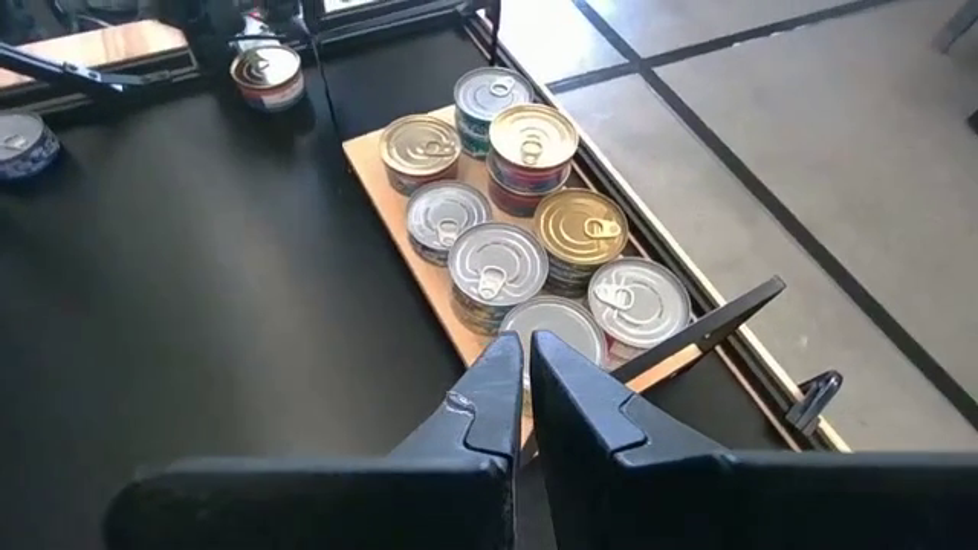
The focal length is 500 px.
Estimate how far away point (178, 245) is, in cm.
54.3
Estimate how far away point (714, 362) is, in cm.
50.5
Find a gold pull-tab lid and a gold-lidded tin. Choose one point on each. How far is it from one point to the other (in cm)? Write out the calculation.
Gold pull-tab lid: at (599, 228), depth ≈ 45.2 cm
Gold-lidded tin: at (419, 138), depth ≈ 52.7 cm
Difference across the image ≈ 20.1 cm
Depth difference = 52.7 - 45.2 = 7.5 cm
Straight-line distance = √(difference across the image² + depth difference²) = √(20.1² + 7.5²) = 21.5 cm
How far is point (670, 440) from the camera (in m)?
0.061
